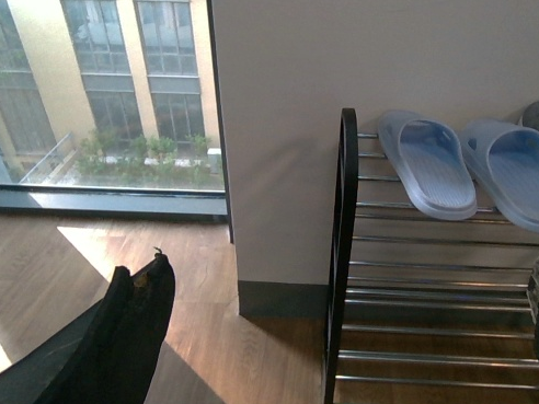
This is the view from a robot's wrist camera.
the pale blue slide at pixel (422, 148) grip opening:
8.5 centimetres
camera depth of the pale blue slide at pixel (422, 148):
56.1 centimetres
